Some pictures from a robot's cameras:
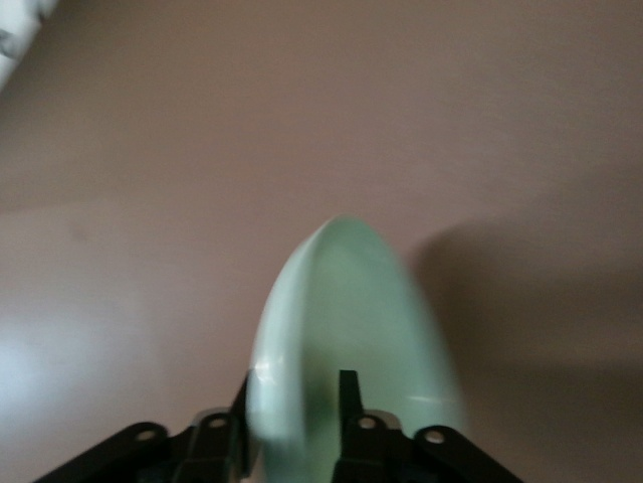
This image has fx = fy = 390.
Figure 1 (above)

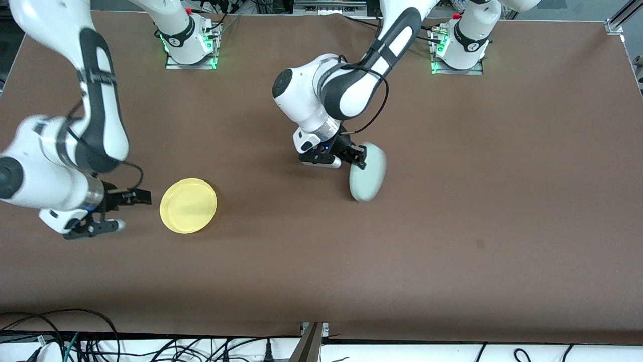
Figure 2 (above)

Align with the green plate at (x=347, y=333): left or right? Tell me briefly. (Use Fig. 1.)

Right, that's it.

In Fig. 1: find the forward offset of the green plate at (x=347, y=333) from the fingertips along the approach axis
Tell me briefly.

Looks like 3.5cm.

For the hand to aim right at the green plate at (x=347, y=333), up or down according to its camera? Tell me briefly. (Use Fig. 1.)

Up, toward the green plate at (x=347, y=333).

